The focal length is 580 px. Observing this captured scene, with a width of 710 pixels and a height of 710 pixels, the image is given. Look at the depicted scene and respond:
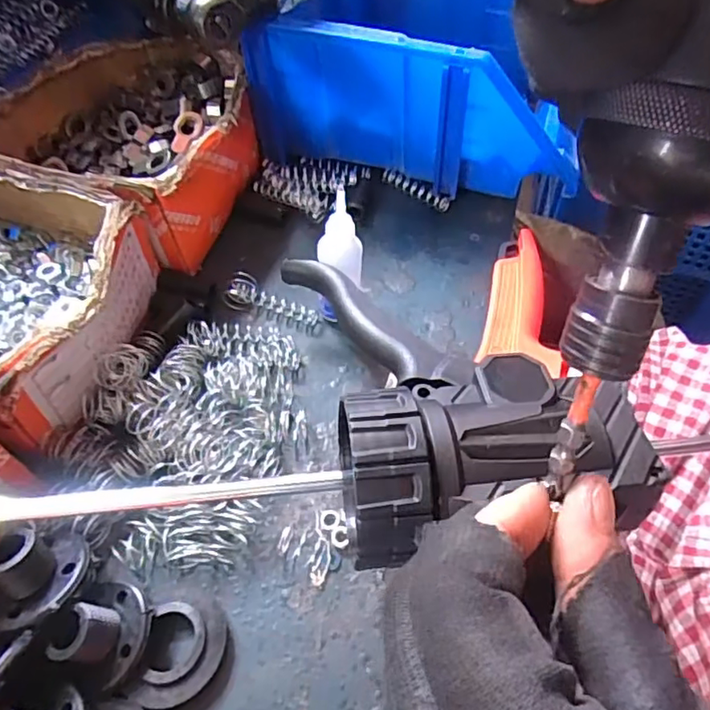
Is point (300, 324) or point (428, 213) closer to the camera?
point (300, 324)

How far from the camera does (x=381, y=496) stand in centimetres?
20.6

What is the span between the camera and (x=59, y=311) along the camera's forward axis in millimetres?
348

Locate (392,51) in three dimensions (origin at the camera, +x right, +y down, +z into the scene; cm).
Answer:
(2.3, -18.5, 34.0)

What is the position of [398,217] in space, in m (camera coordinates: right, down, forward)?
(0.033, -0.101, 0.416)

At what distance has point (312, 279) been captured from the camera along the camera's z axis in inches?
13.08

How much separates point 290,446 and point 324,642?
3.74 inches

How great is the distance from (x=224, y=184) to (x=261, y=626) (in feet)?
0.859

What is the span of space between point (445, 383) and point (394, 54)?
213mm

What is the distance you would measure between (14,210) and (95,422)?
15.6 centimetres

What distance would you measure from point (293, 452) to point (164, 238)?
15.3cm

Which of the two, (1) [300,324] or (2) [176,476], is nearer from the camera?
(2) [176,476]

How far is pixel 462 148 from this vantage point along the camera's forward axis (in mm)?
388

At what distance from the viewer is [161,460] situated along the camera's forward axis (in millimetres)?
304

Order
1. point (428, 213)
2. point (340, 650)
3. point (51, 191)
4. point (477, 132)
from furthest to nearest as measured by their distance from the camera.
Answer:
point (428, 213) → point (477, 132) → point (51, 191) → point (340, 650)

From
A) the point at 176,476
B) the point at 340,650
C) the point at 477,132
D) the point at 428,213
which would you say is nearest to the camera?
the point at 340,650

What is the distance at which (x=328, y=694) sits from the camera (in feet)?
0.849

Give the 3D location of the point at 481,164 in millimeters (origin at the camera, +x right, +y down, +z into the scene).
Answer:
(90, -135, 396)

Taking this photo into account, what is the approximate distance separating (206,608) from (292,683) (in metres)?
0.050

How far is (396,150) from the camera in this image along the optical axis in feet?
1.363

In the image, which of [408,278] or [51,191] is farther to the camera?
[408,278]

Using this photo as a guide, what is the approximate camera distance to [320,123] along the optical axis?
16.71 inches

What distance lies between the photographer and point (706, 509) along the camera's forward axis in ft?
1.068
